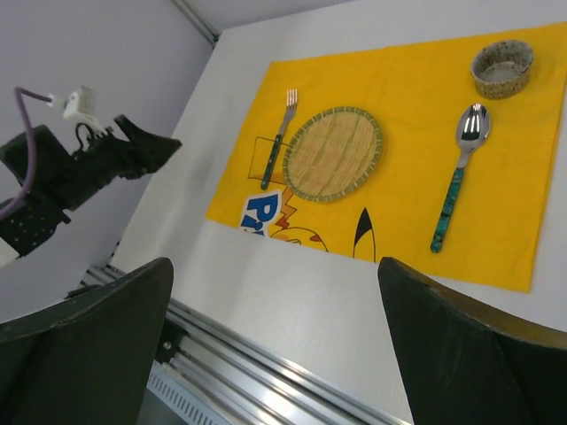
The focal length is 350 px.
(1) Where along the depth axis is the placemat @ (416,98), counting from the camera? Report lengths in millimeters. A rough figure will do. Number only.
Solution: 548
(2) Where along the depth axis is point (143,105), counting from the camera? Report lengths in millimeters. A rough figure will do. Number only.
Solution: 905
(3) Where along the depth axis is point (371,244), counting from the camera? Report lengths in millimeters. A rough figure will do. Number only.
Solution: 497
